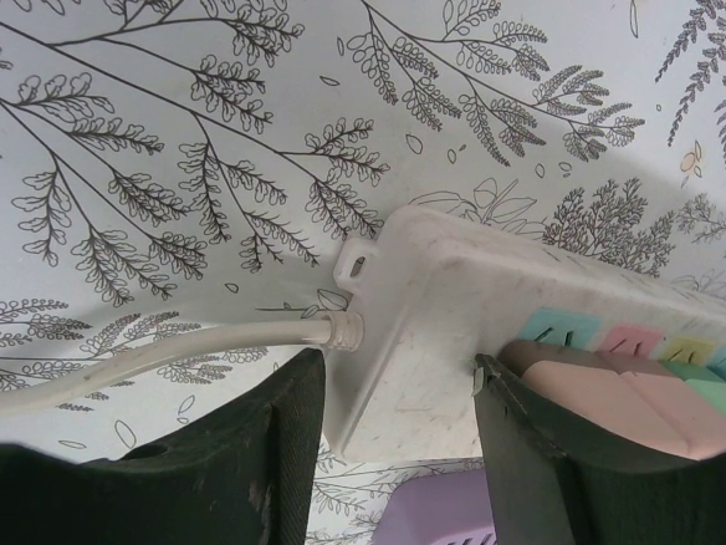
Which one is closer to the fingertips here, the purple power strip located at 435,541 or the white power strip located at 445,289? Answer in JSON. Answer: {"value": "white power strip"}
